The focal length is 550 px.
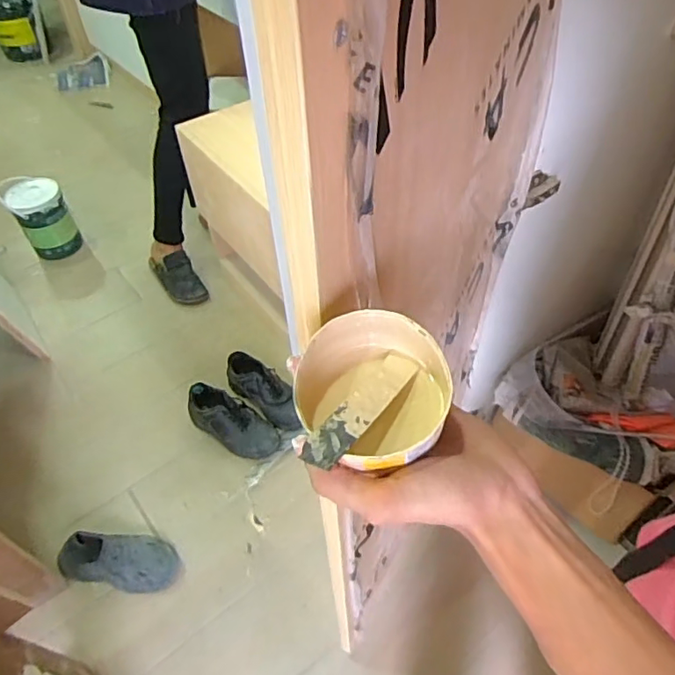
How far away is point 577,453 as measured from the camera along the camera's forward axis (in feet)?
3.281

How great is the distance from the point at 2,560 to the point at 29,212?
1.134 m

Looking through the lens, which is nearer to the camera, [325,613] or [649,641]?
[649,641]

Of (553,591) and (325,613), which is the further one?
(325,613)

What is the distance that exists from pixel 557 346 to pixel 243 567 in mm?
849

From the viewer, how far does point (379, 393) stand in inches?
12.23

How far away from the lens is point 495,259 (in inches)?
28.86

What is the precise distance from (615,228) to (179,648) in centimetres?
126.3

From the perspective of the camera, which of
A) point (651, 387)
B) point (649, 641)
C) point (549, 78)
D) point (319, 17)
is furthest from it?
point (651, 387)

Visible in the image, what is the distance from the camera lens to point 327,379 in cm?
33.2

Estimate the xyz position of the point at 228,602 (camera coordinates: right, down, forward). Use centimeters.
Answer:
(-23.8, 58.1, 119.2)

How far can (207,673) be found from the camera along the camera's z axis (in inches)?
43.70

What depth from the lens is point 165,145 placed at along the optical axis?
1.567 metres

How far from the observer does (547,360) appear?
117.1 centimetres

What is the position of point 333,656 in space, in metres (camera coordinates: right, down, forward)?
(-0.008, 0.689, 1.172)

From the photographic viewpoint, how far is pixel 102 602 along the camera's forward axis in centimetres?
118.5

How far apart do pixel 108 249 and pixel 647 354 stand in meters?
1.753

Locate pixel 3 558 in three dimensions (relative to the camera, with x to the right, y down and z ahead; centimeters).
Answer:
(-63.7, 42.2, 104.5)

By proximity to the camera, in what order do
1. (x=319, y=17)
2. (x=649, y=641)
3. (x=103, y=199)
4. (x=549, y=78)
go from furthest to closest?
(x=103, y=199) → (x=549, y=78) → (x=649, y=641) → (x=319, y=17)

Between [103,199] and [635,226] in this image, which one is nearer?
[635,226]

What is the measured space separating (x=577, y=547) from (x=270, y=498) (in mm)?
1136

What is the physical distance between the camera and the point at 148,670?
110.8cm

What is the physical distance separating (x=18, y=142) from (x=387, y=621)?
2307 millimetres
